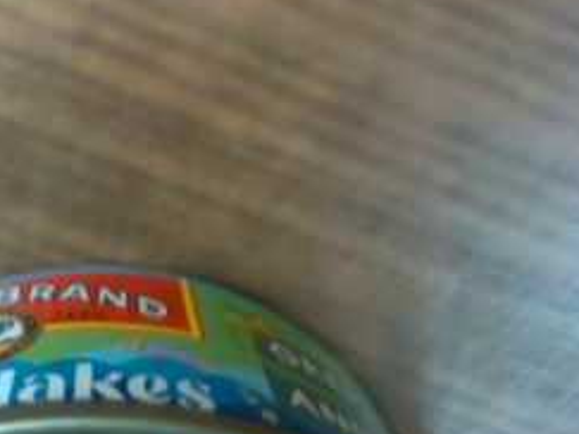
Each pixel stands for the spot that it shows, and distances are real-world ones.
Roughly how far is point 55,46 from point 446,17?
0.039 m

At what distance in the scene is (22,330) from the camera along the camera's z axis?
7.1 cm

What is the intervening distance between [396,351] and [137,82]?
0.140 feet

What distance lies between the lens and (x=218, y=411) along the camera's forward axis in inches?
2.58

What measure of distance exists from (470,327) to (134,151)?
43 millimetres

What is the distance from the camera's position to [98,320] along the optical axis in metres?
0.073

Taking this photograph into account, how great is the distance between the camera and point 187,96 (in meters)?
0.080

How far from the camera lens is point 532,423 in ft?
0.325

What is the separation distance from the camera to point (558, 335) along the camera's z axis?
0.096m

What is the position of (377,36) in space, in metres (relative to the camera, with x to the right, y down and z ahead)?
(0.008, -0.018, 0.082)

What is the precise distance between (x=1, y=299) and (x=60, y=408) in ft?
0.067

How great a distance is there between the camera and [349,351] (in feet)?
0.303

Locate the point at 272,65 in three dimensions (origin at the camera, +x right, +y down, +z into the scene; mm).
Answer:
(-2, -15, 81)

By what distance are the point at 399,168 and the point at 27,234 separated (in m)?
0.040

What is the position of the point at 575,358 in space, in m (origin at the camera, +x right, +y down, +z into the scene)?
(0.031, 0.016, 0.097)

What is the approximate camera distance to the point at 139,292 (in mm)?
79

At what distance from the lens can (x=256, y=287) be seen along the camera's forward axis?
88 millimetres
